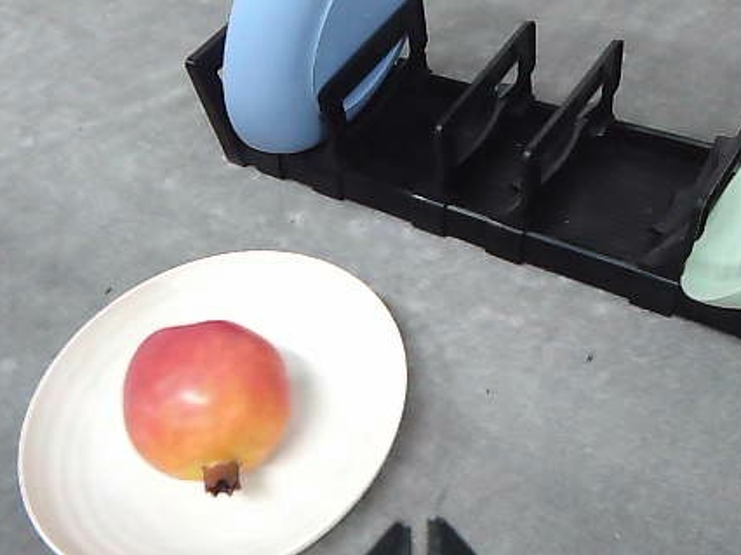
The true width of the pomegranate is 7.6 cm.
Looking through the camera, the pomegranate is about 34.2 cm away.
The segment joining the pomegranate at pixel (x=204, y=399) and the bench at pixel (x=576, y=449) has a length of 17.6 cm.
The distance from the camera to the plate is 43.2 cm.
